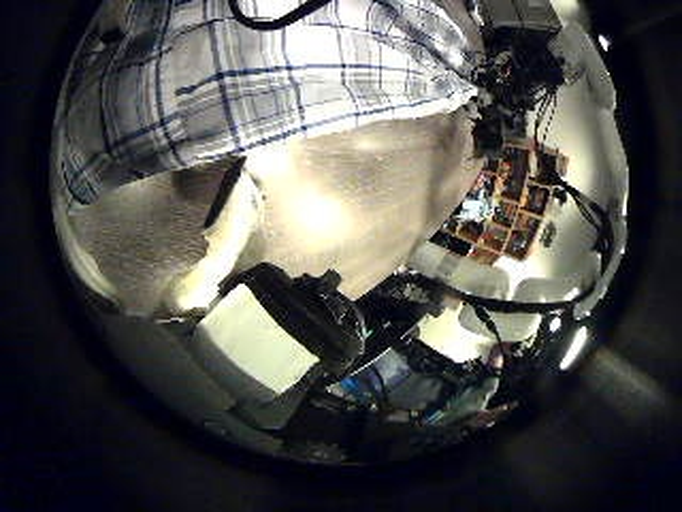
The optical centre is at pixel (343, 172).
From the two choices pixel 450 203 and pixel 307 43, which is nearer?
pixel 307 43

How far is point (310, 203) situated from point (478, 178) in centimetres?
183.7

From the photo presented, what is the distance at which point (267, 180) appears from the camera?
0.357 feet

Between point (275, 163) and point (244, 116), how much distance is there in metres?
0.040

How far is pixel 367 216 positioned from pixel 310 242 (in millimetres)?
71

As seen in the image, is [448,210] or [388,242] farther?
[448,210]

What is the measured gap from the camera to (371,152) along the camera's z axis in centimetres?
16.1

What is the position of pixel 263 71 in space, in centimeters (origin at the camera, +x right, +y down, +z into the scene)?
(-4.7, -5.9, 7.8)

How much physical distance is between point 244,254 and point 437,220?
0.373m

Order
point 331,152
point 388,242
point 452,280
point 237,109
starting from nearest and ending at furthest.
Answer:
1. point 237,109
2. point 331,152
3. point 388,242
4. point 452,280

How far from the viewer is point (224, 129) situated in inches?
2.95

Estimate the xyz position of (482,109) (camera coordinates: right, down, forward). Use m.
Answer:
(0.266, -0.120, 0.233)

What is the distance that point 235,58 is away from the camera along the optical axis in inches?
2.61

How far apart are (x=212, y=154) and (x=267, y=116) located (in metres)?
0.039

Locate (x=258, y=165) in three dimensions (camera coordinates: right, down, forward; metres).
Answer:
(-0.058, -0.005, 0.102)

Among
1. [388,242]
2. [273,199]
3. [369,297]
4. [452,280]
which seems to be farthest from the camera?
[369,297]

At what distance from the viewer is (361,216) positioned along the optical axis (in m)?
0.173

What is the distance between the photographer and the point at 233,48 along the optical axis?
0.063 metres

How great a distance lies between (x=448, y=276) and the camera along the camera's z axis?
0.306 meters

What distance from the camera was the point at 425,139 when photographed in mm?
219

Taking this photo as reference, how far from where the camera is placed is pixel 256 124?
0.085 metres

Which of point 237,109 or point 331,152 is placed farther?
point 331,152

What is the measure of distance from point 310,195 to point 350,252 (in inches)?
3.72
